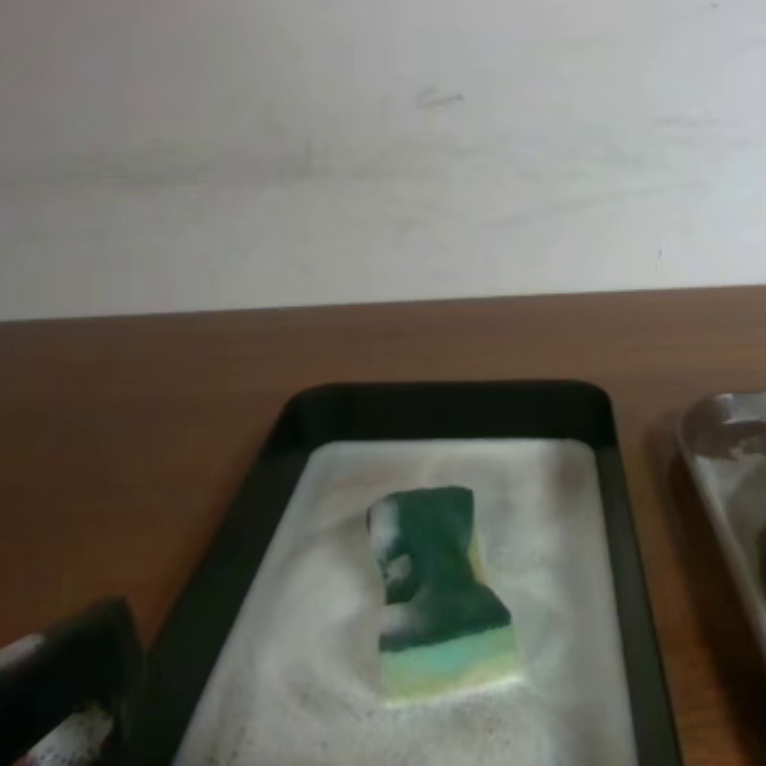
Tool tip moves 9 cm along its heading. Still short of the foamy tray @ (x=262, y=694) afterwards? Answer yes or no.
Yes

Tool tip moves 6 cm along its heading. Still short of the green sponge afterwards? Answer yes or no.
Yes

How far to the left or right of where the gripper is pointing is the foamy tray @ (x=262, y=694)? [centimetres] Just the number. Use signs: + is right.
-9.0

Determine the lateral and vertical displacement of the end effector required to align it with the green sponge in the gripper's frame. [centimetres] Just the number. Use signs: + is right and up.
[-1.3, -13.1]

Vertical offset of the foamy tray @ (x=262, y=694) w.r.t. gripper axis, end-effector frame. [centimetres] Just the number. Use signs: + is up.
-16.4

